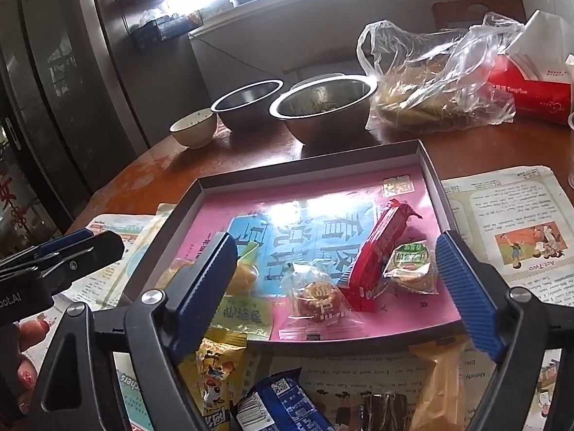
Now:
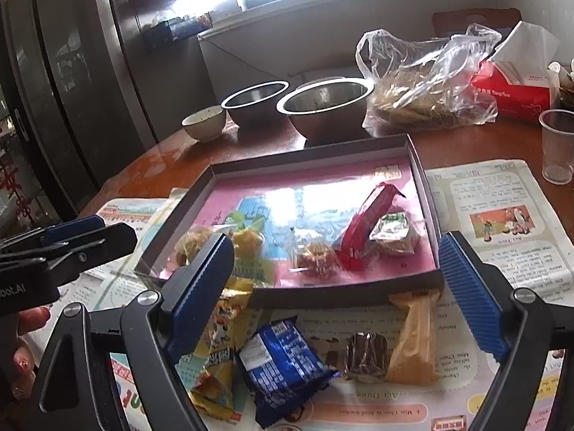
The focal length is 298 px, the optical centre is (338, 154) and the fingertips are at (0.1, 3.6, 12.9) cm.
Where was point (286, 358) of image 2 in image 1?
[290, 422]
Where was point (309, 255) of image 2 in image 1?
[312, 301]
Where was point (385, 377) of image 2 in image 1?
out of view
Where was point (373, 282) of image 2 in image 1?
[390, 335]
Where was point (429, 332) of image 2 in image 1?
[458, 390]
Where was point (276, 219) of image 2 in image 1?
[272, 244]
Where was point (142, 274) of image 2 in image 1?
[128, 300]
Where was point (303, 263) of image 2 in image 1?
[305, 310]
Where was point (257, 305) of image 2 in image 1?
[253, 353]
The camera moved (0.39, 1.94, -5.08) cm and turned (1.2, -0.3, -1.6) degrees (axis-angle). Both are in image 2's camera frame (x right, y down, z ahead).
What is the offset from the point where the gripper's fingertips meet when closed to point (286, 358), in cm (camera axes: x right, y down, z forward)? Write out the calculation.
In image 1: (290, 422)
Lens distortion: too large to triangulate
Depth ≈ 16.9 cm
Right of the camera ≈ -3.6 cm
Down from the camera ≈ 14.1 cm
From the fingertips = (right, down, depth) − fingertips = (-3.6, 14.1, 16.9) − (0.1, 3.6, 12.9) = (-3.7, 10.5, 4.0) cm
Between the fingers? no
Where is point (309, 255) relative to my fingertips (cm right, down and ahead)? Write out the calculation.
In image 1: (312, 301)
Lens distortion: too large to triangulate
Depth ≈ 23.3 cm
Right of the camera ≈ -2.4 cm
Down from the camera ≈ 8.3 cm
From the fingertips = (right, down, depth) − fingertips = (-2.4, 8.3, 23.3) − (0.1, 3.6, 12.9) = (-2.5, 4.7, 10.4) cm
Between the fingers? no
